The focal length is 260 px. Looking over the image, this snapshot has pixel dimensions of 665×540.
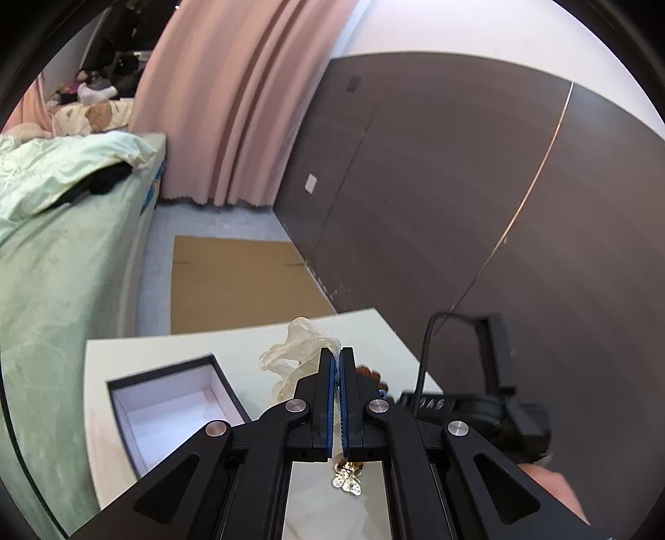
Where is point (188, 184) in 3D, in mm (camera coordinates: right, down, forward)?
(-878, -627, 1260)

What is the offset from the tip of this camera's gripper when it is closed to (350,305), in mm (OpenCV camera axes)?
(65, 33, 925)

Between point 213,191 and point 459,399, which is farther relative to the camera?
point 213,191

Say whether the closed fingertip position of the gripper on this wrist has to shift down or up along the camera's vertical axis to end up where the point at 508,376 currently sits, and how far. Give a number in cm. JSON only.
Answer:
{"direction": "down", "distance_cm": 3.1}

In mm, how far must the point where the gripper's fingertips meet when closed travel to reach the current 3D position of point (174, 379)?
152

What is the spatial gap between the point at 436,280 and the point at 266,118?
128.5 cm

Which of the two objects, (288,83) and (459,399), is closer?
(459,399)

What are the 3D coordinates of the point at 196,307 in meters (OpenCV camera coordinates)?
(-0.509, 0.068, 0.848)

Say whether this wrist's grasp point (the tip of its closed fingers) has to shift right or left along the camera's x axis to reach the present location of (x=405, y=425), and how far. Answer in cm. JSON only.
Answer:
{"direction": "right", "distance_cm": 2.1}

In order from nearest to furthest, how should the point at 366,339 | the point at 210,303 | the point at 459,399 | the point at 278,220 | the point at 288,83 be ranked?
the point at 459,399
the point at 366,339
the point at 210,303
the point at 288,83
the point at 278,220

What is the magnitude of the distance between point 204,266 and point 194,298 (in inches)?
8.19

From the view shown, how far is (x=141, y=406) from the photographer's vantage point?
0.548 ft

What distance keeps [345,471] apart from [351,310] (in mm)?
850

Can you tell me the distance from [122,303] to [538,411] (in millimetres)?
687

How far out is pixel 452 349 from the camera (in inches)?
26.55

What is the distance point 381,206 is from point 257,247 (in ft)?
2.334

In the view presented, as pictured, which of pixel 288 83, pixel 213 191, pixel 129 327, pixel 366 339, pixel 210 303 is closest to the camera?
pixel 366 339

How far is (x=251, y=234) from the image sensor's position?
1386 millimetres

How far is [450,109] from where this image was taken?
0.621m

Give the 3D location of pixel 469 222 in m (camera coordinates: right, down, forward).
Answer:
(0.377, -0.186, 0.628)

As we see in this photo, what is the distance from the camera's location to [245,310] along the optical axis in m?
0.937

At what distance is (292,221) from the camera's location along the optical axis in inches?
58.11

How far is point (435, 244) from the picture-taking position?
0.726m

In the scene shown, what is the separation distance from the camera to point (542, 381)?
444mm

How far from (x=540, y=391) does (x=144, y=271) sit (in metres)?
1.399

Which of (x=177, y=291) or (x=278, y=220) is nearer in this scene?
(x=177, y=291)

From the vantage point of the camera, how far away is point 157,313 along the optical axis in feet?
2.435
